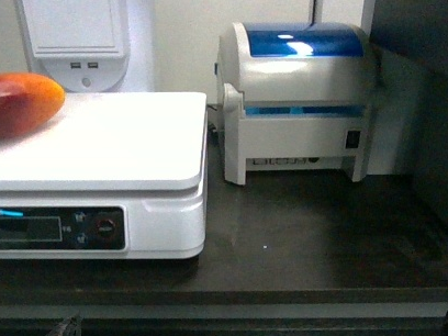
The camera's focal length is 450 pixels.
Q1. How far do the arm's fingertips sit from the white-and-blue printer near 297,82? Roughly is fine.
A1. 0.43 meters

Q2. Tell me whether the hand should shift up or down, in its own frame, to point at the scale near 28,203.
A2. down

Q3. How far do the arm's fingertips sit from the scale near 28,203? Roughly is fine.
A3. 0.29 meters

